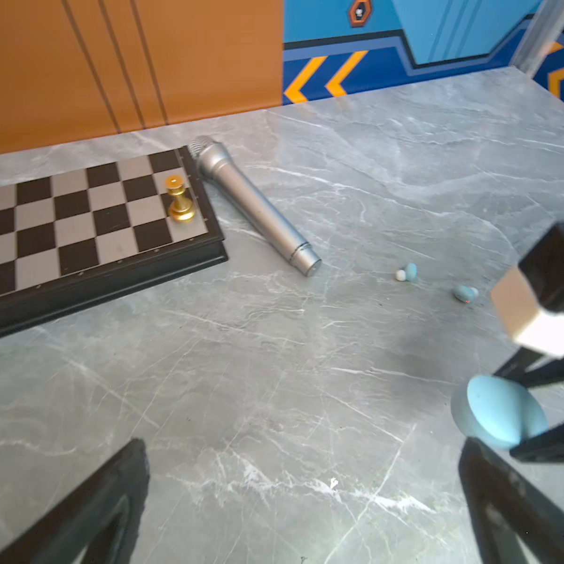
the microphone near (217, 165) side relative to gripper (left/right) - left
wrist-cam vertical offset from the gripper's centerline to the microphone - 25 mm up
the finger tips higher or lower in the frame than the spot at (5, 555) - higher
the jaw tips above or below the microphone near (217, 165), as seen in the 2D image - below
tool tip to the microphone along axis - 357 mm
